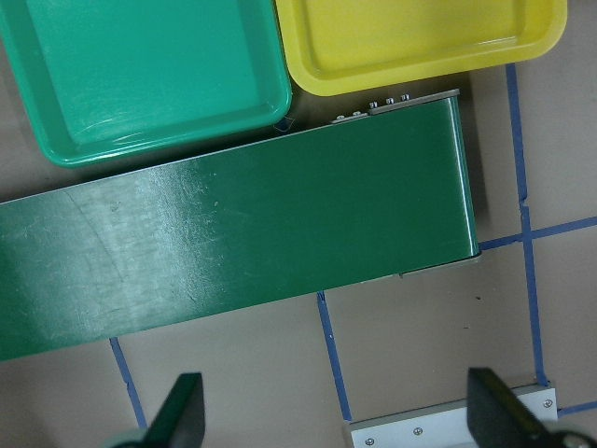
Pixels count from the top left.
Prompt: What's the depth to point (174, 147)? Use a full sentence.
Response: The depth of point (174, 147) is 17.4 inches.

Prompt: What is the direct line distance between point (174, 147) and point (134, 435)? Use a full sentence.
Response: As the crow flies, point (174, 147) to point (134, 435) is 14.0 inches.

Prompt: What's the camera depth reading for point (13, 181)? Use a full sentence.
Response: Measured from the camera, point (13, 181) is 17.8 inches away.

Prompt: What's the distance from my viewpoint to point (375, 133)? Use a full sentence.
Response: In camera coordinates, point (375, 133) has a depth of 15.0 inches.

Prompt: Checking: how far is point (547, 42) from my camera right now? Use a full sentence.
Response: From where the picture was taken, point (547, 42) is about 15.8 inches away.

